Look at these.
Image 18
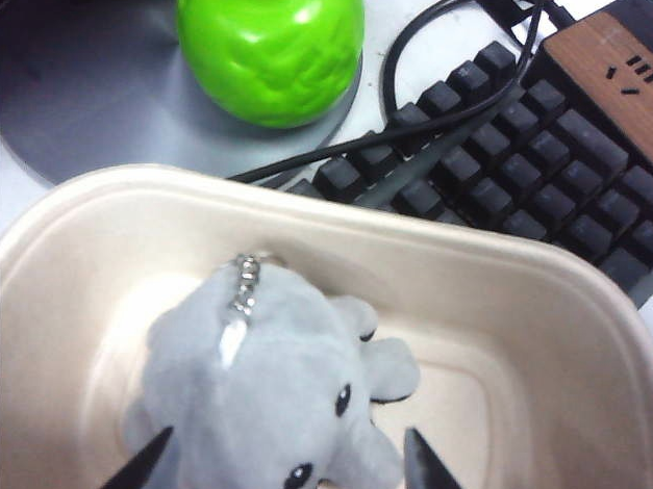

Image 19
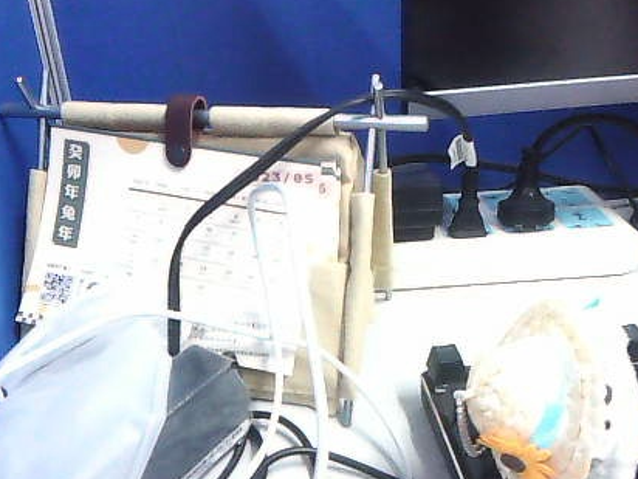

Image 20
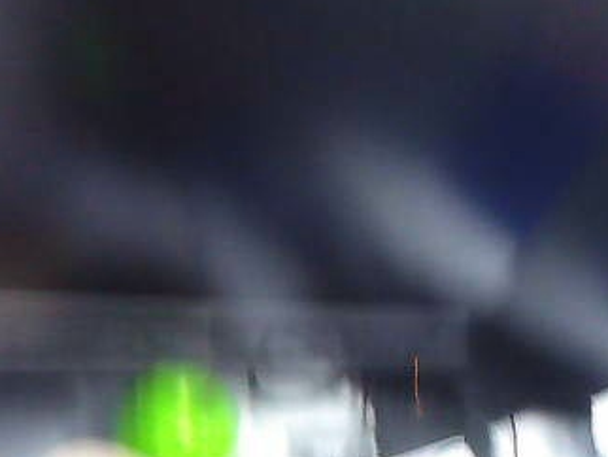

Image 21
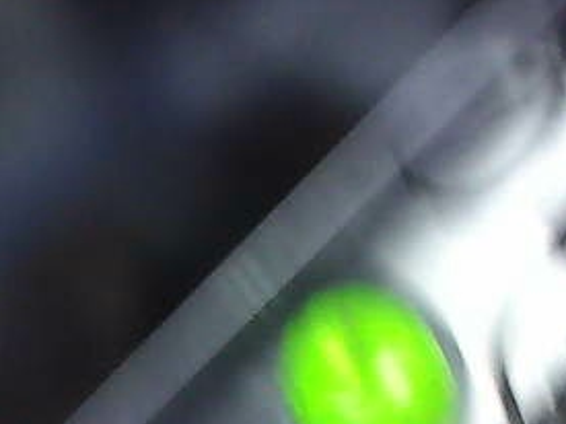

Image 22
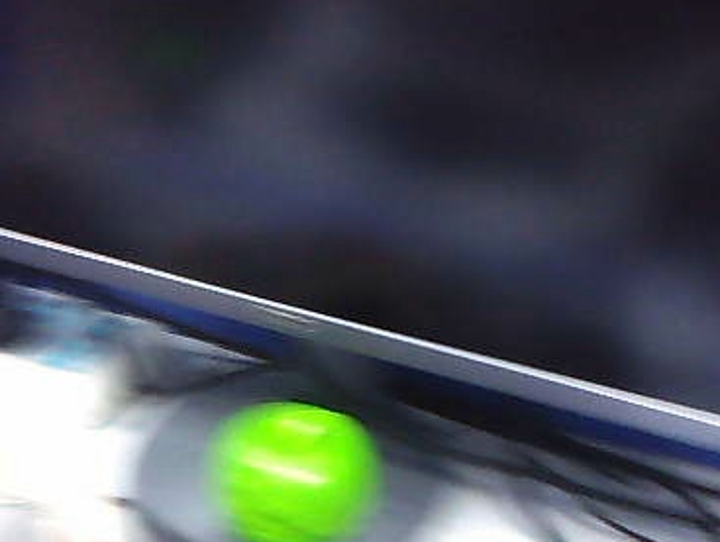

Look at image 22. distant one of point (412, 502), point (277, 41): point (412, 502)
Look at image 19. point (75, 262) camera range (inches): 15.7
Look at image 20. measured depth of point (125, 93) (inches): 17.0
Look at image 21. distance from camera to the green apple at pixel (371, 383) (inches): 17.6
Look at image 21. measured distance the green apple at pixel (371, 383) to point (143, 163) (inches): 6.2
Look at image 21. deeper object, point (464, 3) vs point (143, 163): point (464, 3)
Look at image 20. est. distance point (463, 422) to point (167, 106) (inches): 22.2
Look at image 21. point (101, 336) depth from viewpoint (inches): 15.2
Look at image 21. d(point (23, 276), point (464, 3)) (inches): 9.7
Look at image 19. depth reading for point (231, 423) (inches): 13.5
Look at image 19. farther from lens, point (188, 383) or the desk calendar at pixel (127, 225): desk calendar at pixel (127, 225)
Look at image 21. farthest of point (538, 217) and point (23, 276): point (538, 217)
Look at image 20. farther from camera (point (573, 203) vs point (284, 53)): point (573, 203)
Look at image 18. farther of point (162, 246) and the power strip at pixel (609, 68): power strip at pixel (609, 68)
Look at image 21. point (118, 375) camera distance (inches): 15.7
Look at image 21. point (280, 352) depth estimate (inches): 22.6
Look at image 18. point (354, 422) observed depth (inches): 5.2
